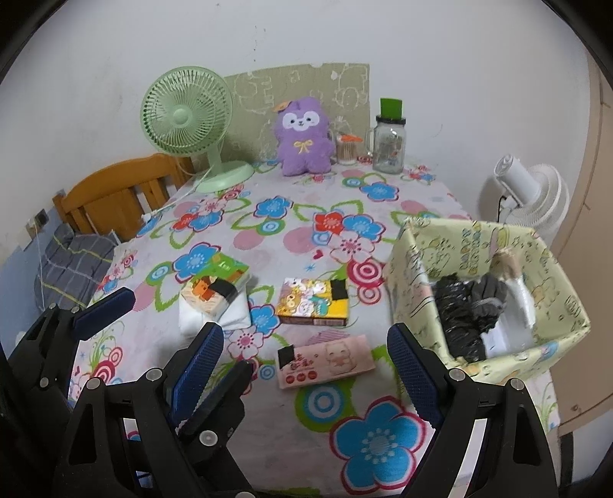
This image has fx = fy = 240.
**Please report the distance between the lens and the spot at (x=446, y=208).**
The estimated depth of the spot at (x=446, y=208) from the camera is 40.2 centimetres.

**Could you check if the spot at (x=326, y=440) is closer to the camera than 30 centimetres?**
yes

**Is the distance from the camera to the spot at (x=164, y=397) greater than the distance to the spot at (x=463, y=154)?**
no

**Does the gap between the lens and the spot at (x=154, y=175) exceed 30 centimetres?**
yes

